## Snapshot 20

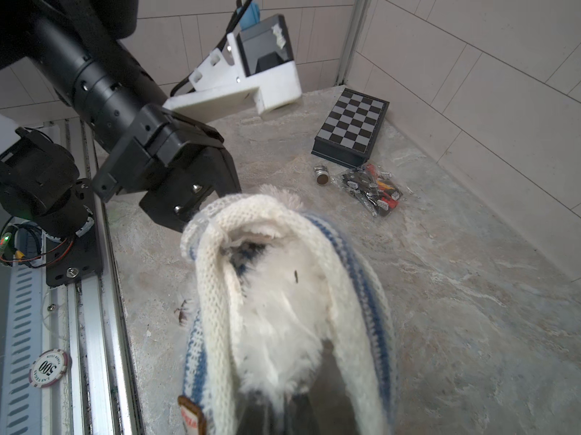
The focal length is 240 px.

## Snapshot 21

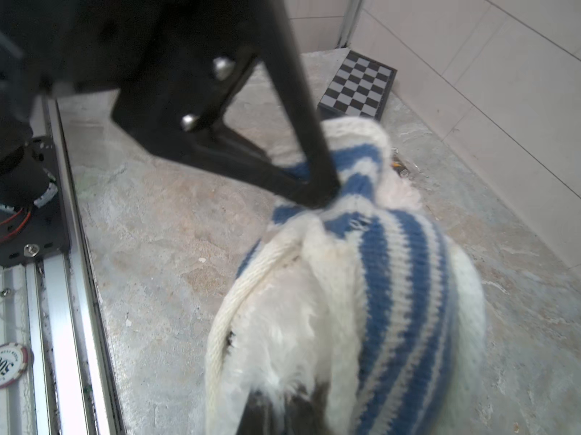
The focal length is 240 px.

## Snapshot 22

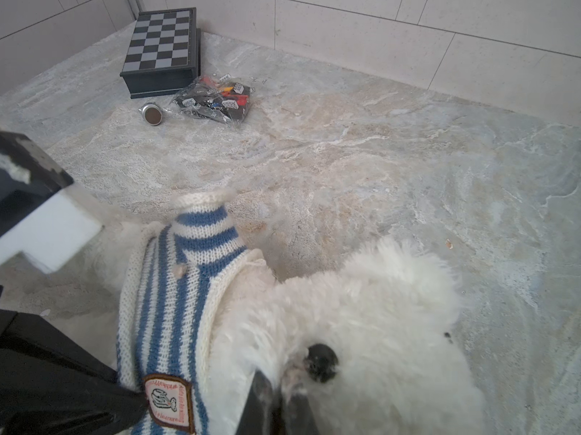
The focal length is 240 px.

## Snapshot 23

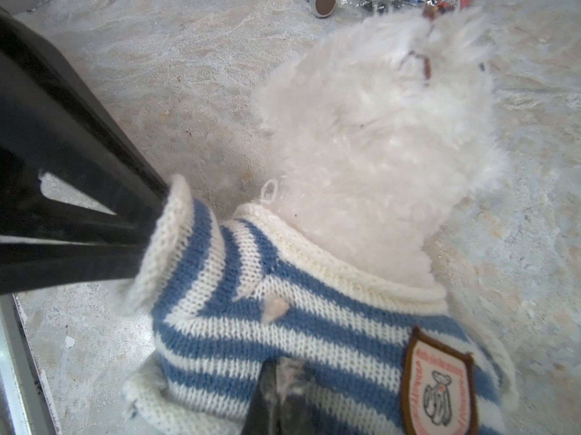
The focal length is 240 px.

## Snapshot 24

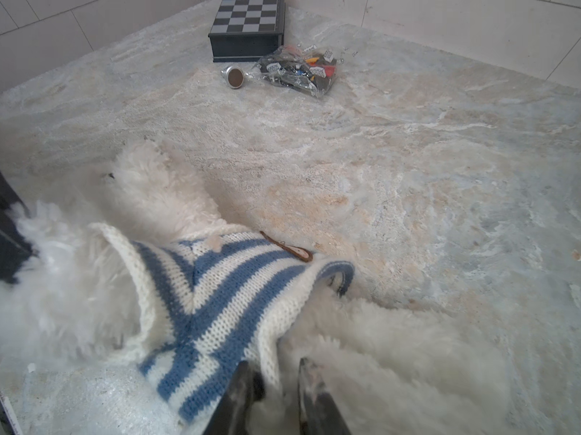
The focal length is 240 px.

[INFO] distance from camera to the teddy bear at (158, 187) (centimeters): 15.6
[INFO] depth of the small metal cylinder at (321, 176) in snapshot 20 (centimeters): 51.6
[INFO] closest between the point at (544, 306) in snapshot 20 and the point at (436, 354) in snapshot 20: point at (436, 354) in snapshot 20
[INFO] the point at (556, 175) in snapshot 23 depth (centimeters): 21.9
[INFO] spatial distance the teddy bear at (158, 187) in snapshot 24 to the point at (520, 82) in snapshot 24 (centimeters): 53.3
